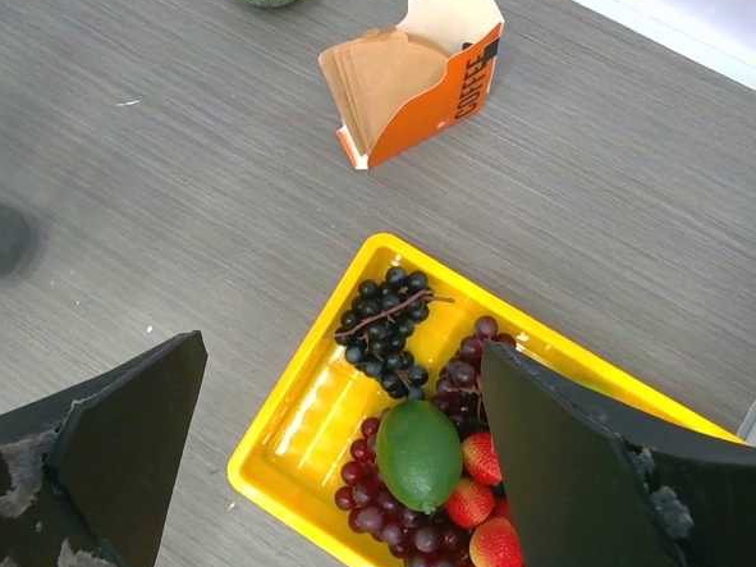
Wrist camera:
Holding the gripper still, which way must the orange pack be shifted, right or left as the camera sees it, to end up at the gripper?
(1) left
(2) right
1
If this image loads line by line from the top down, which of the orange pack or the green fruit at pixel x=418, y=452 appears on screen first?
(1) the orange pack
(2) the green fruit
1
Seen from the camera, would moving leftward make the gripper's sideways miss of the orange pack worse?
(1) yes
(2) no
1
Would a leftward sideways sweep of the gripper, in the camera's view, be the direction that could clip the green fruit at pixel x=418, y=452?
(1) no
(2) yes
1
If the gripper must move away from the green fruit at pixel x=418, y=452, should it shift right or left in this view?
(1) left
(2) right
1
